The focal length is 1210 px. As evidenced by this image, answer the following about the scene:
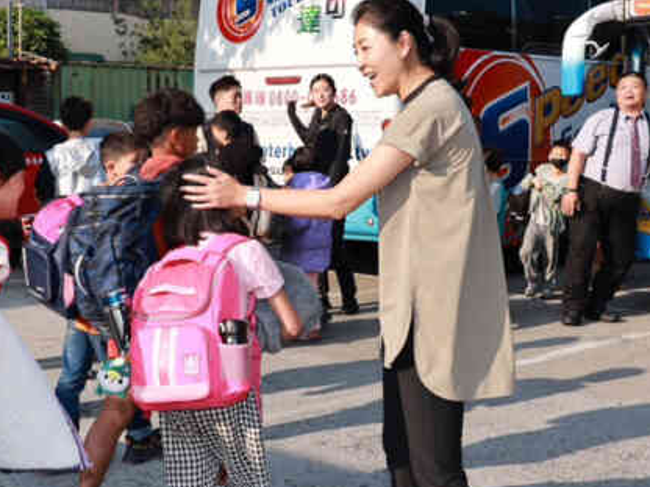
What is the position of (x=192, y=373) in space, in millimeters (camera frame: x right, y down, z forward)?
(-379, 374, 3444)

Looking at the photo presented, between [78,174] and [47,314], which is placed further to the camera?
[47,314]

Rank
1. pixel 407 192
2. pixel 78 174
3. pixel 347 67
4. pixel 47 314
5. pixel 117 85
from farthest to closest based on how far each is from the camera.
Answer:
pixel 117 85 → pixel 347 67 → pixel 47 314 → pixel 78 174 → pixel 407 192

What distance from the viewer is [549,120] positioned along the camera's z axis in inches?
499

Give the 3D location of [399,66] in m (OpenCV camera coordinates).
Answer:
(0.21, -0.51, 3.54)

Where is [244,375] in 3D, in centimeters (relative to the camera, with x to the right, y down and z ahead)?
(-24, 39, 353)

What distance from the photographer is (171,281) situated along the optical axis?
355 cm

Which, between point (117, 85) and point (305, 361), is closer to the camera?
point (305, 361)

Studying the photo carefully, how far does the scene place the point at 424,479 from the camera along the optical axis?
11.8ft

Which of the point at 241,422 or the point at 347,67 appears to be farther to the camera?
the point at 347,67

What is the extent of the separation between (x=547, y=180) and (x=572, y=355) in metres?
2.61

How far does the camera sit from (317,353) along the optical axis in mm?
8032

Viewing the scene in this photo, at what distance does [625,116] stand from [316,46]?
3.11 meters

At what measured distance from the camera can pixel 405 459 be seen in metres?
3.79

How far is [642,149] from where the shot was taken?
9.35m

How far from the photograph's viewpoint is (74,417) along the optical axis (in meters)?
5.57

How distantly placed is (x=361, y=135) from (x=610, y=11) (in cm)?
232

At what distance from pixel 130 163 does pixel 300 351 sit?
11.1ft

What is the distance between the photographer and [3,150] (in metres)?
3.20

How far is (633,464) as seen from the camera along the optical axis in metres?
5.82

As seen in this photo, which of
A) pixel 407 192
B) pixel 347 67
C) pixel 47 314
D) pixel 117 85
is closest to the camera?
pixel 407 192

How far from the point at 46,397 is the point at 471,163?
4.50ft

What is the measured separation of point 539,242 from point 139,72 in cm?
1520
